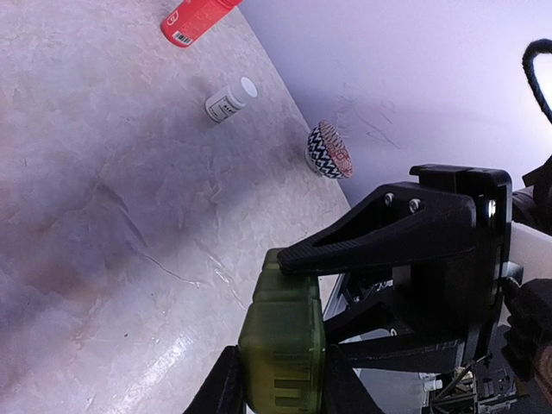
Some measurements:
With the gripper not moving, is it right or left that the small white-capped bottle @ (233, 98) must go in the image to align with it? right
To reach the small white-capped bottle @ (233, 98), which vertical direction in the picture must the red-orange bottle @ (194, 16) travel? down
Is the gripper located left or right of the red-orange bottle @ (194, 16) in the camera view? right
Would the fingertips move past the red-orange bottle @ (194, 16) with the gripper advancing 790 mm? yes
